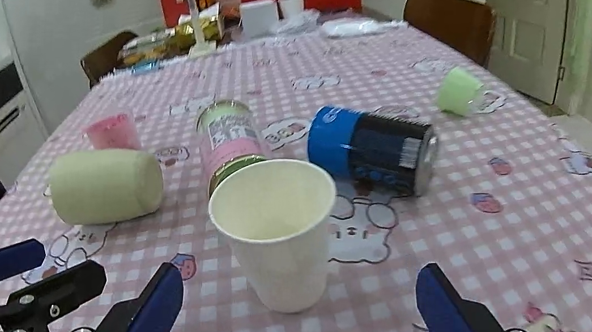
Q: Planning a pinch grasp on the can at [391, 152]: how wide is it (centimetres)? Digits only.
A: 6.0
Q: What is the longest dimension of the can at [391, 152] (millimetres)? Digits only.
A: 115
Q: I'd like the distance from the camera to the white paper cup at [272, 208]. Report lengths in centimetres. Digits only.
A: 22.7
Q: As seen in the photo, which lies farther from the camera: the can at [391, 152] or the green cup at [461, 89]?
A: green cup
